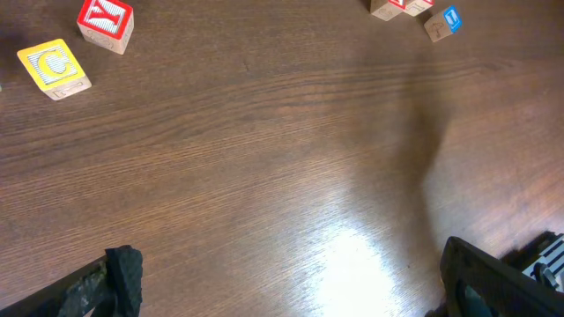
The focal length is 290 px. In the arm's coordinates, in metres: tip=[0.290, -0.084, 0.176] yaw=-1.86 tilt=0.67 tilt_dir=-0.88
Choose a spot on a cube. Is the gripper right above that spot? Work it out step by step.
Cube: pixel (104, 21)
Where the gripper would land: (197, 209)
Error right in the image: about -0.081 m
Error up in the image: about 0.148 m
Image right, in the arm's axes = (cos(yaw), sin(yaw)) = (cos(-1.86), sin(-1.86)) = (-0.285, -0.958)
Image up, in the arm's axes = (-sin(yaw), cos(yaw)) = (0.958, -0.285)
Move = error right * image right + error up * image up = -0.081 * (-0.285, -0.958) + 0.148 * (0.958, -0.285) = (0.165, 0.035) m
Target = tip + move = (0.290, -0.084) + (0.165, 0.035) = (0.455, -0.049) m
Distance to move = sqrt(0.165^2 + 0.035^2) = 0.169 m
Lined up (within 0.02 m)? 0.169 >= 0.02, so no
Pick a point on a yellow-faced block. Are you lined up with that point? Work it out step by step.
Yellow-faced block: pixel (49, 62)
Where the gripper would land: (197, 209)
Error right in the image: about -0.112 m
Error up in the image: about 0.110 m
Image right, in the arm's axes = (cos(yaw), sin(yaw)) = (cos(-1.86), sin(-1.86)) = (-0.285, -0.958)
Image up, in the arm's axes = (-sin(yaw), cos(yaw)) = (0.958, -0.285)
Move = error right * image right + error up * image up = -0.112 * (-0.285, -0.958) + 0.110 * (0.958, -0.285) = (0.137, 0.076) m
Target = tip + move = (0.290, -0.084) + (0.137, 0.076) = (0.427, -0.008) m
Distance to move = sqrt(0.137^2 + 0.076^2) = 0.157 m
Lined up (within 0.02 m)? 0.157 >= 0.02, so no
